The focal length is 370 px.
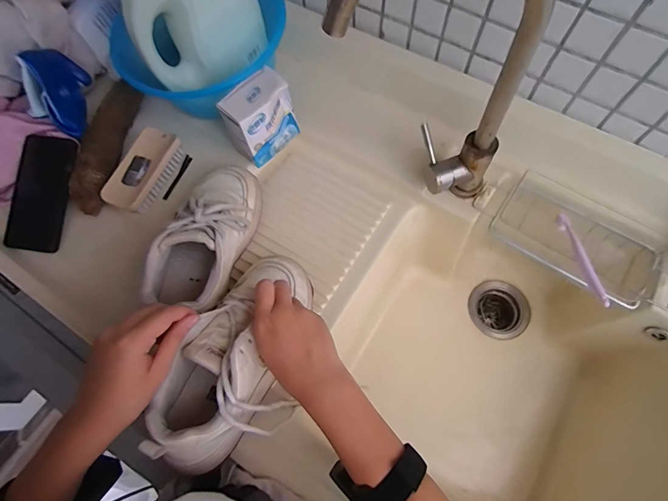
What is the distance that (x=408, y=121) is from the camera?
0.591m

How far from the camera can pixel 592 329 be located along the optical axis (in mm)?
558

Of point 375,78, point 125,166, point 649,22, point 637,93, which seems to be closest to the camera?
point 649,22

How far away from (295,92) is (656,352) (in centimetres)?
66.8

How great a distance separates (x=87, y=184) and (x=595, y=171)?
2.322 ft

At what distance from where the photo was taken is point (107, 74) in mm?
627

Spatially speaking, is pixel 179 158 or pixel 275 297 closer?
pixel 275 297

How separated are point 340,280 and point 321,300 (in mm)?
39

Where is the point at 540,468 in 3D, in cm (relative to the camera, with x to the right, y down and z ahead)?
(31.7, 33.4, 56.2)

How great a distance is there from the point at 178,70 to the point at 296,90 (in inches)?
7.51

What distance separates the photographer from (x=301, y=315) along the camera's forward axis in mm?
354

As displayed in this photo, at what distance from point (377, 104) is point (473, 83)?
14.8cm

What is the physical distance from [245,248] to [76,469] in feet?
0.963

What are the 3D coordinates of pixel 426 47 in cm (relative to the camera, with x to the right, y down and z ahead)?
(14.2, -31.0, 55.9)

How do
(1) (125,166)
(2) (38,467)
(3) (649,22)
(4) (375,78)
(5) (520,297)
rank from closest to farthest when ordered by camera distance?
1. (2) (38,467)
2. (3) (649,22)
3. (1) (125,166)
4. (4) (375,78)
5. (5) (520,297)

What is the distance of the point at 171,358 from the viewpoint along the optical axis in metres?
0.338

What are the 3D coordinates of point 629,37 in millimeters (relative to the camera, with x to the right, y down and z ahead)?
(329, -237, 407)

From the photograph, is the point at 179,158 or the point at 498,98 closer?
the point at 498,98

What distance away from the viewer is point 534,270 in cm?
68.5

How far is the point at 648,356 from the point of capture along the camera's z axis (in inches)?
20.28

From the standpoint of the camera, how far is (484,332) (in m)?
0.648

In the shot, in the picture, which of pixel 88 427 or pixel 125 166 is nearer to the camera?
pixel 88 427

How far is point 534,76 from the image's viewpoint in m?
0.500
